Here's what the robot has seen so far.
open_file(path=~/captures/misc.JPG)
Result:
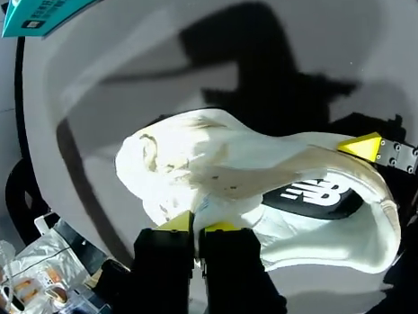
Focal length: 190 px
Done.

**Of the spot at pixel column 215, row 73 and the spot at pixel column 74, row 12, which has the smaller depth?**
The spot at pixel column 215, row 73.

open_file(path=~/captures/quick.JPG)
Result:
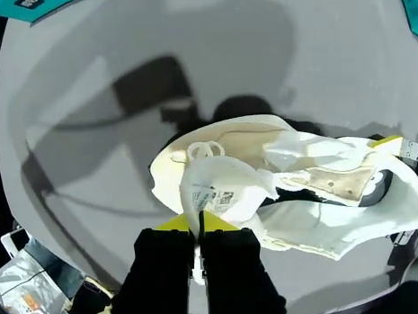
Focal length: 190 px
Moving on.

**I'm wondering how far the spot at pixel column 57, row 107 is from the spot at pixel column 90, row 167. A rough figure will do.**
0.12 m.

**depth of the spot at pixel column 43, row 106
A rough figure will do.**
0.24 m.

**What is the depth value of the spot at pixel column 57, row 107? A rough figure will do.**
0.24 m.

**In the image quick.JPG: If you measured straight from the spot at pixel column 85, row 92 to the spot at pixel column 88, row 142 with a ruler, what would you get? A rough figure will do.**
0.07 m.

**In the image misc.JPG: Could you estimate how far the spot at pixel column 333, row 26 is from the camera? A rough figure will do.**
0.12 m.

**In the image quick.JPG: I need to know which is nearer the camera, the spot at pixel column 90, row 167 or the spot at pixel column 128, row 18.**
The spot at pixel column 128, row 18.

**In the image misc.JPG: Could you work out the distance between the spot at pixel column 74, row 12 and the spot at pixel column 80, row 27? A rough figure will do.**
0.05 m.

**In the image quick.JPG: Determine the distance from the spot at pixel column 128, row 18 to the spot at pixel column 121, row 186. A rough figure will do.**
0.23 m.

